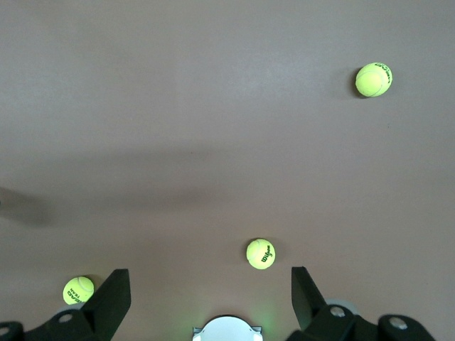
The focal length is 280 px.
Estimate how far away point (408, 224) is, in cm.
67.3
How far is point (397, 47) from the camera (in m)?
0.575
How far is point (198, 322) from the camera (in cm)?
74.8
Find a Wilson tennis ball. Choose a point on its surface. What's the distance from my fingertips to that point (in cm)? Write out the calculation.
Where the fingertips would meet: pixel (211, 271), depth ≈ 16.4 cm
Wilson tennis ball: pixel (373, 79), depth ≈ 54.5 cm
Ahead = object depth − fingertip depth = 54.5 − 16.4 = 38.1 cm
Right of the fingertips ≈ 29.9 cm
Down from the fingertips ≈ -24.3 cm
Distance = √(ahead² + right² + down²) = √(38.1² + 29.9² + (-24.3)²) = 54.2 cm
